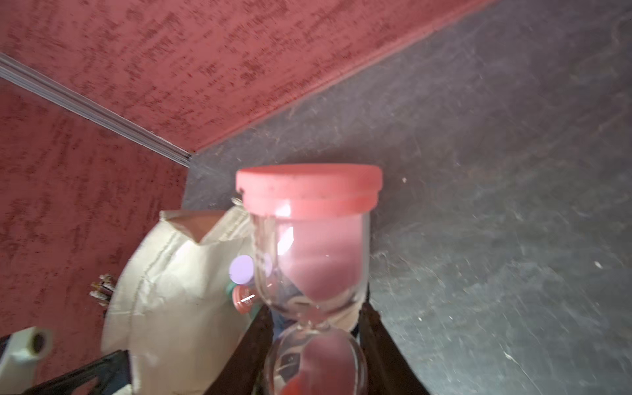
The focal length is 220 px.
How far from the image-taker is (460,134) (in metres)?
0.366

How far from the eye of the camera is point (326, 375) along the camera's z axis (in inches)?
2.42

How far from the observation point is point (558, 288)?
0.259 meters

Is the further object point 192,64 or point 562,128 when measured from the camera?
point 192,64

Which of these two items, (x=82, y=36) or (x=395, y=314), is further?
(x=82, y=36)

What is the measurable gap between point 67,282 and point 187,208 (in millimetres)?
291

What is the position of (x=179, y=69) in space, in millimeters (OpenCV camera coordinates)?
(-313, -274, 522)

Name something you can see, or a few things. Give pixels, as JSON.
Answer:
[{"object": "pink-capped hourglass", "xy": [309, 240]}]

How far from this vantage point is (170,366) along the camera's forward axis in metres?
0.282

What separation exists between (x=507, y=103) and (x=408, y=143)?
149mm

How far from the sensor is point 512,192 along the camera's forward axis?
1.013 ft

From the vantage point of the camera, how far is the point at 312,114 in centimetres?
55.1

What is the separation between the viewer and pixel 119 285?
302 mm

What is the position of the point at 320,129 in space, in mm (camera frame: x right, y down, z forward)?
(18, -142, 522)

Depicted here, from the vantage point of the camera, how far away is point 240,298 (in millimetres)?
347

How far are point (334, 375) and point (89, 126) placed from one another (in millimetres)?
837

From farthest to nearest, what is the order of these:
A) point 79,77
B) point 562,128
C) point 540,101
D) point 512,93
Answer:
point 79,77 → point 512,93 → point 540,101 → point 562,128

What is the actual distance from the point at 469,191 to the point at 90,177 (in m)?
0.850
